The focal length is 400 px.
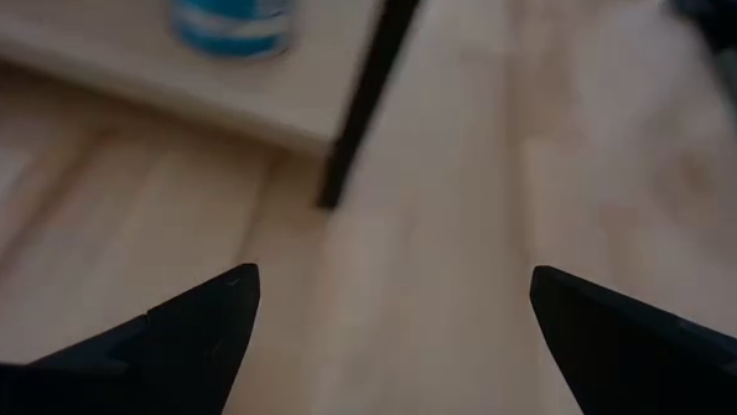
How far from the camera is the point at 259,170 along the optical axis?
196mm

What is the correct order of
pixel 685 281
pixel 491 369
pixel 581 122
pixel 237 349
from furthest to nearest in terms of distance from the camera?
pixel 581 122 > pixel 685 281 > pixel 491 369 > pixel 237 349

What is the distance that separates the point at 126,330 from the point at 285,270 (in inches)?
4.18

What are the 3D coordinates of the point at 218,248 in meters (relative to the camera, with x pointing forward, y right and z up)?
(0.169, -0.064, -0.017)

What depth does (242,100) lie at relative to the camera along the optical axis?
0.157 meters

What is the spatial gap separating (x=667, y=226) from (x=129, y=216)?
0.983 feet

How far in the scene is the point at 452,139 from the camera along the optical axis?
0.798 ft

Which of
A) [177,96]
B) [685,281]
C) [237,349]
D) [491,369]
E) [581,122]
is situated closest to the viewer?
[237,349]

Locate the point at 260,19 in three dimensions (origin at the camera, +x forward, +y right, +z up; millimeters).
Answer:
(144, -39, 68)

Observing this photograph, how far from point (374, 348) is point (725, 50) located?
0.481 m

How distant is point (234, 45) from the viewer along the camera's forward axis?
0.496 feet

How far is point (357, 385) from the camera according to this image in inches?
6.12

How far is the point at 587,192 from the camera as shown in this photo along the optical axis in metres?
0.249

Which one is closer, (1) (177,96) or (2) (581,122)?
(1) (177,96)

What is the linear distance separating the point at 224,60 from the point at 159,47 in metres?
0.026

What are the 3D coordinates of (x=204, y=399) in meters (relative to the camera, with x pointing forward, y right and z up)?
(0.077, -0.032, -0.038)

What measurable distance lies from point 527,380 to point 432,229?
0.264 ft

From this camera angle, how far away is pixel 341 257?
0.183 m

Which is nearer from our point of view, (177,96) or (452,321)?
(177,96)

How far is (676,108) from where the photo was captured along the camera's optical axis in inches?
13.02

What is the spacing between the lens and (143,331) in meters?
0.065

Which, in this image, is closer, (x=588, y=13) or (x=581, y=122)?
(x=581, y=122)

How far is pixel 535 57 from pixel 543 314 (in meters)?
0.274
